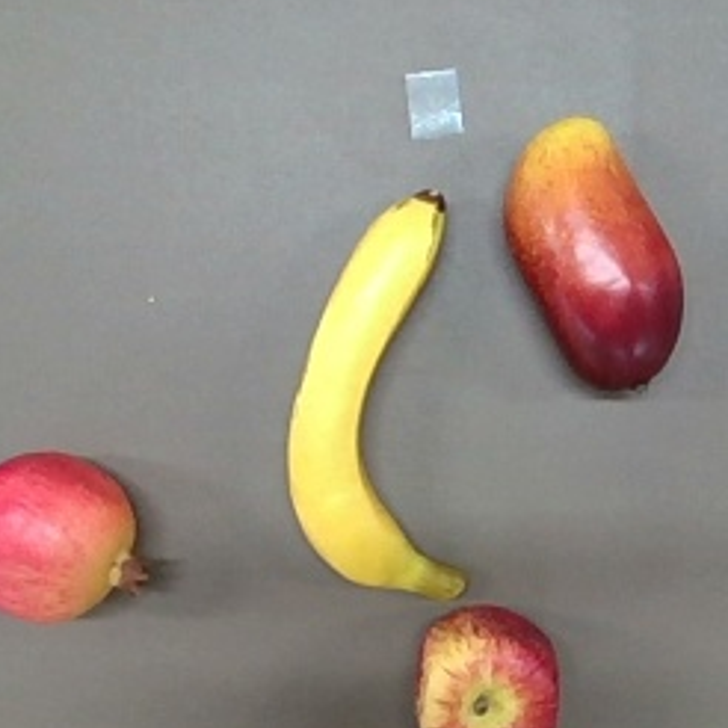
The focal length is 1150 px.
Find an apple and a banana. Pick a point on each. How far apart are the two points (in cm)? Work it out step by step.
Apple: at (492, 667), depth ≈ 50.2 cm
Banana: at (347, 519), depth ≈ 52.6 cm
Difference in the image plane ≈ 9.0 cm
Depth difference = 52.6 − 50.2 = 2.4 cm
Total distance = √(difference in the image plane² + depth difference²) = √(9.0² + 2.4²) = 9.3 cm
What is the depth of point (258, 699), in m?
0.574
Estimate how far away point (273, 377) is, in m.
0.553
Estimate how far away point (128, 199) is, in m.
0.543
